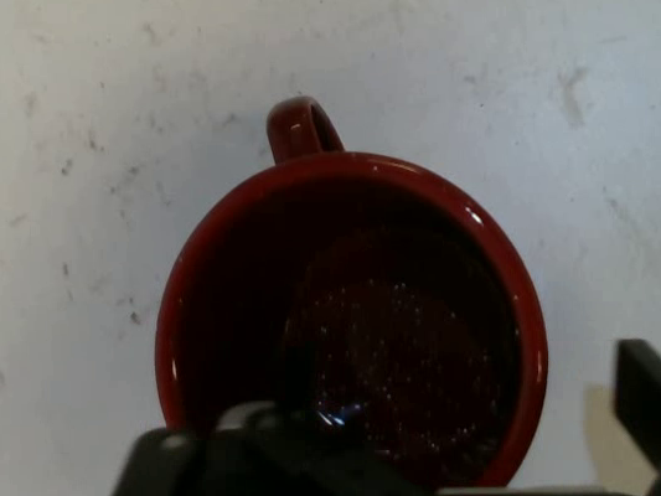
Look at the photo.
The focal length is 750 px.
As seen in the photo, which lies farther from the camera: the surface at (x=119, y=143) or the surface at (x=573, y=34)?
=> the surface at (x=119, y=143)
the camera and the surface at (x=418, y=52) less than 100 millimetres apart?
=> nope
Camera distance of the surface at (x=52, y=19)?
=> approx. 316 millimetres
